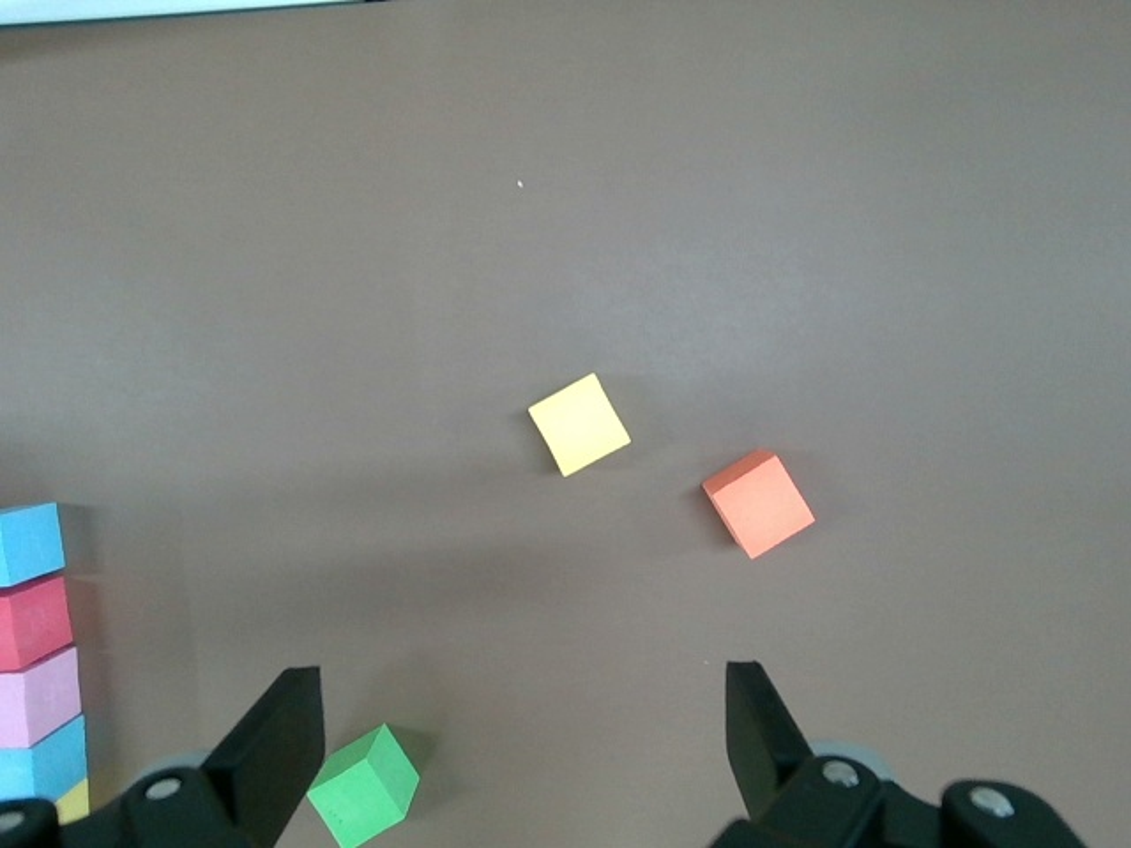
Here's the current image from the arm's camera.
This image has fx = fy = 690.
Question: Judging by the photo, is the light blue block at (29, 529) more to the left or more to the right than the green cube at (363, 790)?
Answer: left

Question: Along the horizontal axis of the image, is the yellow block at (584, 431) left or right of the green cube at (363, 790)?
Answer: right

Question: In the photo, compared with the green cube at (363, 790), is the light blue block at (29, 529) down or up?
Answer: up

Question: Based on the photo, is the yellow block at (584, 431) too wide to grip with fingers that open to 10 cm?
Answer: no

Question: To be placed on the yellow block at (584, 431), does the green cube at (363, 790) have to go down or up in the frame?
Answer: up

